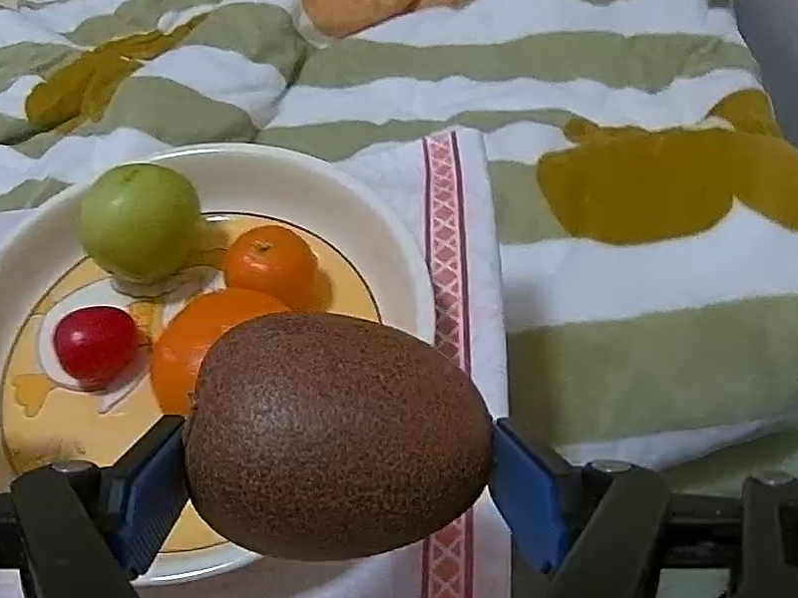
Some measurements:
**the brown kiwi how wide**
around 2.1 in

**Distance, the plate at (39, 277) to the brown kiwi at (333, 435)?**
around 9.7 in

**how far is the green apple at (139, 223) from the orange at (173, 358) in real life**
around 2.8 in

**If I'm looking through this camera, how far away is the green apple?**
around 11.6 in

